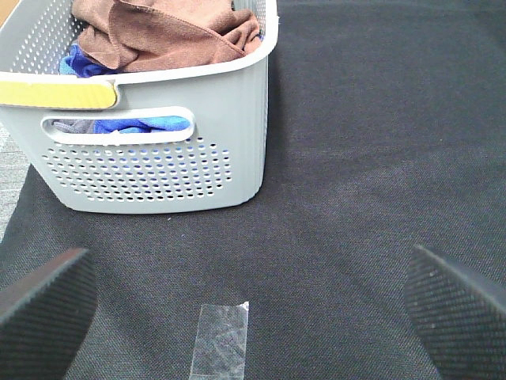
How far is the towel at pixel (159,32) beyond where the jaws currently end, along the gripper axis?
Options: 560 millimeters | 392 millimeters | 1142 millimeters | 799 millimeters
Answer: 392 millimeters
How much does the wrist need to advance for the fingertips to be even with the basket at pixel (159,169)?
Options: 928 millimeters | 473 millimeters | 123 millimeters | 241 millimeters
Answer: 241 millimeters
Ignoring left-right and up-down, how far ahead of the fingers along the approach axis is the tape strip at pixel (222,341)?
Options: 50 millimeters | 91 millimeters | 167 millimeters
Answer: 167 millimeters
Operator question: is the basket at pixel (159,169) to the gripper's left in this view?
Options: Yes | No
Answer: Yes
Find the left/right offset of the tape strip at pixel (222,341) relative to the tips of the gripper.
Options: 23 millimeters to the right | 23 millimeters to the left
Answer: 23 millimeters to the left
